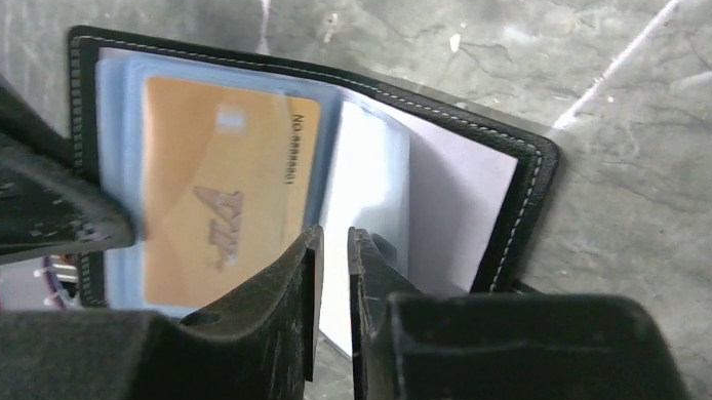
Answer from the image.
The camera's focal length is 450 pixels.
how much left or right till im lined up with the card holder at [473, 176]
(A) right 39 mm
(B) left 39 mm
(A) right 39 mm

